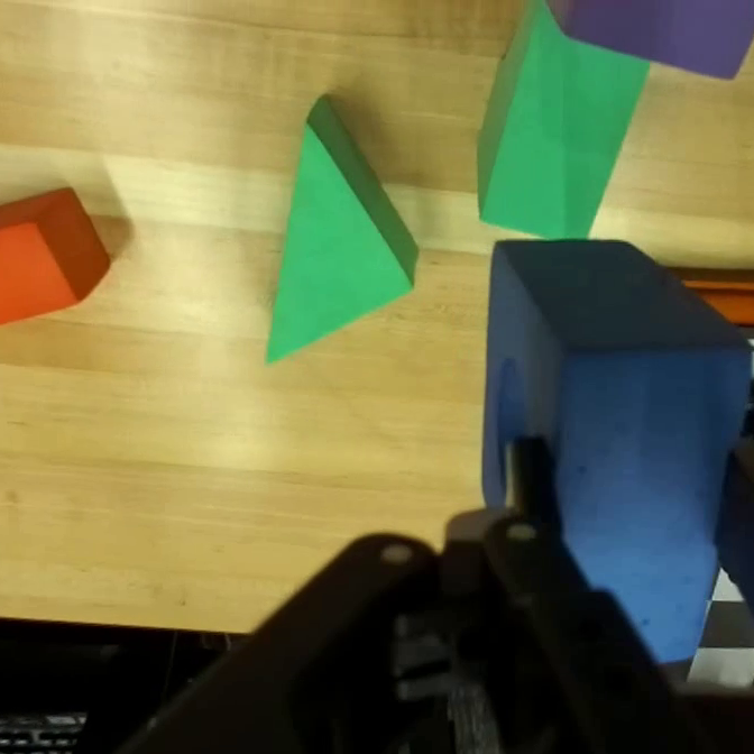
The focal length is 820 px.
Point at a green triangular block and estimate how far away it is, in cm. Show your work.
Pixel: (350, 250)
Opposite edges: (288, 227), (417, 249)
Size in the image = sqrt((417 - 288)**2 + (249 - 227)**2) = 131 px
Actual size ~ 5.3 cm
Depth = focal length * actual size / size in the image = 820 * 5.3 / 131 = 33.2 cm
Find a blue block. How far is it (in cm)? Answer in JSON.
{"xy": [619, 362], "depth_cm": 14.5}
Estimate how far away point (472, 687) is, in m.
0.12
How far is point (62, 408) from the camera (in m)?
0.40
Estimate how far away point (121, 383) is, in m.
0.39
